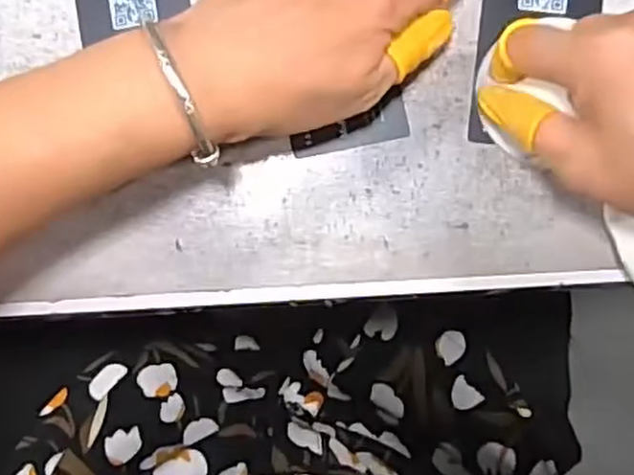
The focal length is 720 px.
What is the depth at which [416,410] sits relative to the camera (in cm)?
43.5

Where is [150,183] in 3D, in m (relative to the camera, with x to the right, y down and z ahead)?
(-0.072, -0.024, 0.302)

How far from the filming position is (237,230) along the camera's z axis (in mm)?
305

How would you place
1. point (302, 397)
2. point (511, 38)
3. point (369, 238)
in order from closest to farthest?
point (511, 38)
point (369, 238)
point (302, 397)

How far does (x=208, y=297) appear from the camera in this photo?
1.004ft

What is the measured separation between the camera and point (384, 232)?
30.5 cm

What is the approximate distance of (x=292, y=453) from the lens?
0.328m

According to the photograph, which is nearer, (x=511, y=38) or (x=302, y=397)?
(x=511, y=38)

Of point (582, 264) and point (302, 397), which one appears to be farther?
point (302, 397)

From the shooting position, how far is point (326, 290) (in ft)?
1.004

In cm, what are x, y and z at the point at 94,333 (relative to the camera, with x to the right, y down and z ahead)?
(-14.4, 6.0, 46.3)

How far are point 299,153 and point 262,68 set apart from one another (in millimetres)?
68

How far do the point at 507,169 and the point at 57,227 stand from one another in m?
0.193

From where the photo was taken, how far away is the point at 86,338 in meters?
0.460

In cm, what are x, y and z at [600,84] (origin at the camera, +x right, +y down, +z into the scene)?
(9.3, -5.1, 23.8)

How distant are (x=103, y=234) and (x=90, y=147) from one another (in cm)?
8.7

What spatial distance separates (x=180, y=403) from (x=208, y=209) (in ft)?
0.457

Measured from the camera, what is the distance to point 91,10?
0.985ft

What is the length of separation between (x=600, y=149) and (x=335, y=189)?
10.6 centimetres

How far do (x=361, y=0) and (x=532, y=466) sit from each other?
284 millimetres

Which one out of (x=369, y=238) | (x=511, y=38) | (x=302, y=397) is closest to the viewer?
(x=511, y=38)

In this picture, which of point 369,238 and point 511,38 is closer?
point 511,38

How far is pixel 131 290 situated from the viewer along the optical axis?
306mm
